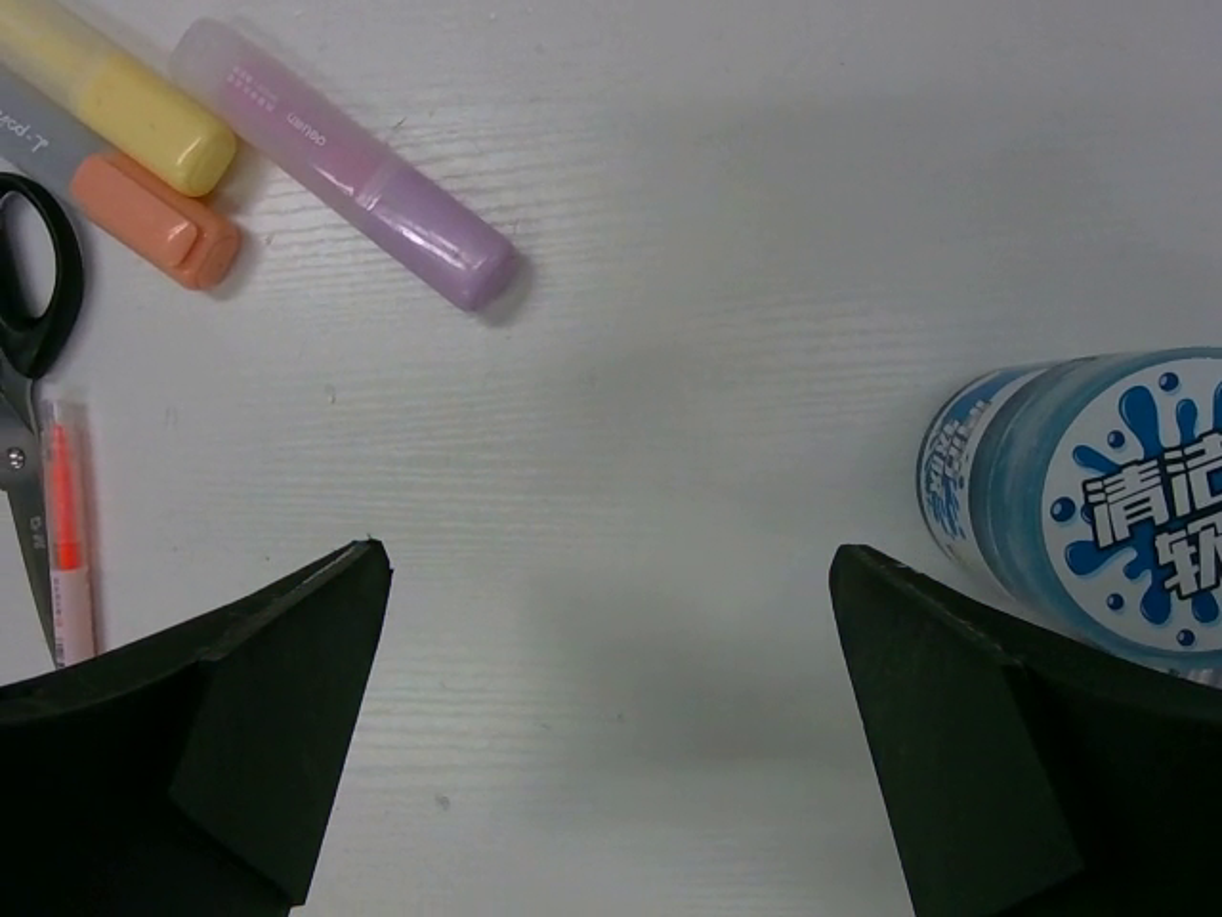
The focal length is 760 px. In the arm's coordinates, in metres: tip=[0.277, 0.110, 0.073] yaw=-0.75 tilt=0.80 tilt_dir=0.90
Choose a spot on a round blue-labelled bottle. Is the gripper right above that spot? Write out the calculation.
Round blue-labelled bottle: at (1072, 476)
Where the gripper would land: (629, 511)
Gap right in the image ≈ 0.092 m
Gap up in the image ≈ 0.016 m
Image right, in the arm's axes = (cos(yaw), sin(yaw)) = (cos(-0.75), sin(-0.75)) = (0.732, -0.682)
Image up, in the arm's axes = (-sin(yaw), cos(yaw)) = (0.682, 0.732)
Move = gap right × image right + gap up × image up = 0.092 × (0.732, -0.682) + 0.016 × (0.682, 0.732) = (0.078, -0.051) m
Goal = tip + move = (0.277, 0.110) + (0.078, -0.051) = (0.355, 0.059) m
Distance to move = √(0.078² + (-0.051)²) = 0.093 m
Lined up (within 0.02 m)? 0.093 ≥ 0.02, so no
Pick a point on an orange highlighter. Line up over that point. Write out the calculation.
Orange highlighter: at (163, 224)
Where the gripper would land: (629, 511)
Gap right in the image ≈ -0.132 m
Gap up in the image ≈ 0.085 m
Image right, in the arm's axes = (cos(yaw), sin(yaw)) = (cos(-0.75), sin(-0.75)) = (0.732, -0.682)
Image up, in the arm's axes = (-sin(yaw), cos(yaw)) = (0.682, 0.732)
Move = gap right × image right + gap up × image up = -0.132 × (0.732, -0.682) + 0.085 × (0.682, 0.732) = (-0.039, 0.152) m
Goal = tip + move = (0.277, 0.110) + (-0.039, 0.152) = (0.238, 0.262) m
Distance to move = √((-0.039)² + 0.152²) = 0.157 m
Lined up before the move (within 0.02 m)? 0.157 ≥ 0.02, so no
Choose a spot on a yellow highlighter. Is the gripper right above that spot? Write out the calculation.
Yellow highlighter: at (52, 48)
Where the gripper would land: (629, 511)
Gap right in the image ≈ -0.164 m
Gap up in the image ≈ 0.135 m
Image right, in the arm's axes = (cos(yaw), sin(yaw)) = (cos(-0.75), sin(-0.75)) = (0.732, -0.682)
Image up, in the arm's axes = (-sin(yaw), cos(yaw)) = (0.682, 0.732)
Move = gap right × image right + gap up × image up = -0.164 × (0.732, -0.682) + 0.135 × (0.682, 0.732) = (-0.028, 0.211) m
Goal = tip + move = (0.277, 0.110) + (-0.028, 0.211) = (0.249, 0.321) m
Distance to move = √((-0.028)² + 0.211²) = 0.213 m
Lined up (within 0.02 m)? 0.213 ≥ 0.02, so no
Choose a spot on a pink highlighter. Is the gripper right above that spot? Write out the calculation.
Pink highlighter: at (358, 176)
Where the gripper would land: (629, 511)
Gap right in the image ≈ -0.074 m
Gap up in the image ≈ 0.095 m
Image right, in the arm's axes = (cos(yaw), sin(yaw)) = (cos(-0.75), sin(-0.75)) = (0.732, -0.682)
Image up, in the arm's axes = (-sin(yaw), cos(yaw)) = (0.682, 0.732)
Move = gap right × image right + gap up × image up = -0.074 × (0.732, -0.682) + 0.095 × (0.682, 0.732) = (0.011, 0.120) m
Goal = tip + move = (0.277, 0.110) + (0.011, 0.120) = (0.288, 0.230) m
Distance to move = √(0.011² + 0.120²) = 0.121 m
Lined up (within 0.02 m)? 0.121 ≥ 0.02, so no
